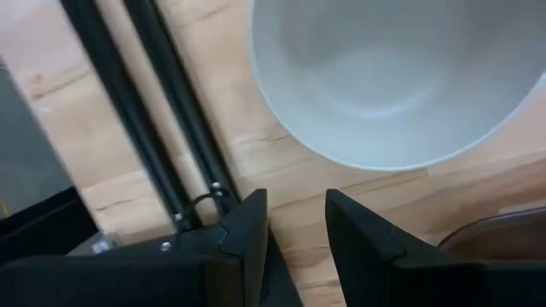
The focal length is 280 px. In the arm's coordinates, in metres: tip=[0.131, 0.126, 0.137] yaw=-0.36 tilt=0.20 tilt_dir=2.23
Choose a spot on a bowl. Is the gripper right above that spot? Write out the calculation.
Bowl: at (395, 78)
Spot straight below the gripper: (310, 153)
Offset right in the picture ~ 0.065 m
Offset up in the picture ~ 0.052 m
Picture right, in the arm's axes = (cos(yaw), sin(yaw)) = (cos(-0.36), sin(-0.36)) = (0.936, -0.352)
Picture up, in the arm's axes = (-sin(yaw), cos(yaw)) = (0.352, 0.936)
Move = offset right * picture right + offset up * picture up = 0.065 * (0.936, -0.352) + 0.052 * (0.352, 0.936) = (0.079, 0.026) m
New position = tip + move = (0.131, 0.126) + (0.079, 0.026) = (0.210, 0.152) m
Distance to move = sqrt(0.079**2 + 0.026**2) = 0.083 m
Lined up (within 0.02 m)? 0.083 >= 0.02, so no
